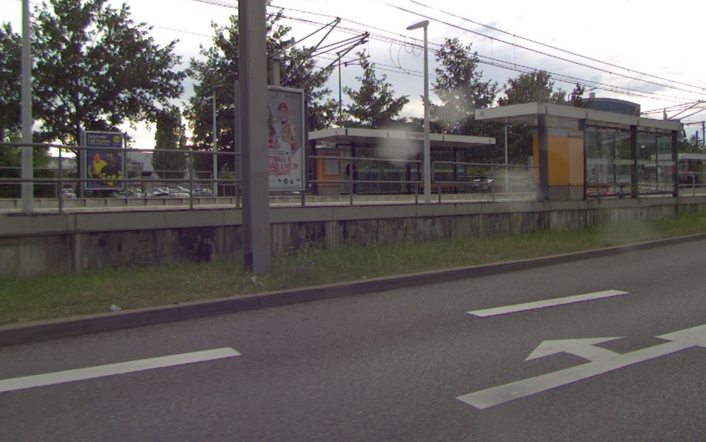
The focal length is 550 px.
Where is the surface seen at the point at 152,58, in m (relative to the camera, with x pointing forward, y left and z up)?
(27.35, 10.40, 8.07)

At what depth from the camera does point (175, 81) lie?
31.1 m

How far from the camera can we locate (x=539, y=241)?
12.2 meters

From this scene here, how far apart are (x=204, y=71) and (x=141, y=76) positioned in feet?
23.6

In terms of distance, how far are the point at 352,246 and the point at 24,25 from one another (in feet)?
19.9

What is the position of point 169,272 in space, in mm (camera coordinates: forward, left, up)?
(6970, 2378, -637)

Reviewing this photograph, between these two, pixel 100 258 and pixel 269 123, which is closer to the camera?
pixel 100 258

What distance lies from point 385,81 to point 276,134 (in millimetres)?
37720

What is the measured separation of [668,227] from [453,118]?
36289 mm

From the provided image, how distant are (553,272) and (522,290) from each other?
1.82 meters

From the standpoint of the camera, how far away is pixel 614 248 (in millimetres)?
12608

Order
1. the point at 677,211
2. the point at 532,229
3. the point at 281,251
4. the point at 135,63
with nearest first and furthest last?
the point at 281,251
the point at 532,229
the point at 677,211
the point at 135,63

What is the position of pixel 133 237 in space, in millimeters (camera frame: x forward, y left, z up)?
(8035, 3307, -237)

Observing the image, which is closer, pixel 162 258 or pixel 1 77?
pixel 162 258

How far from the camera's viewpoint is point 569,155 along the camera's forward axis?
17003 millimetres

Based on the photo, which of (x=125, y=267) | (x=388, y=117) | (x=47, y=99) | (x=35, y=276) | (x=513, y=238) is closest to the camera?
(x=35, y=276)

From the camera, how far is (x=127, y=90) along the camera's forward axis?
1228 inches

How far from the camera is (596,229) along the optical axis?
1487 centimetres

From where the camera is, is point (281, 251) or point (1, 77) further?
point (1, 77)

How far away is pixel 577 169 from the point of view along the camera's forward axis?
17382 mm

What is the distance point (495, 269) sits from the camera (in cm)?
967

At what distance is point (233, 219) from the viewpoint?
9186 mm

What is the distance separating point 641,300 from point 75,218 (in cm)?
759
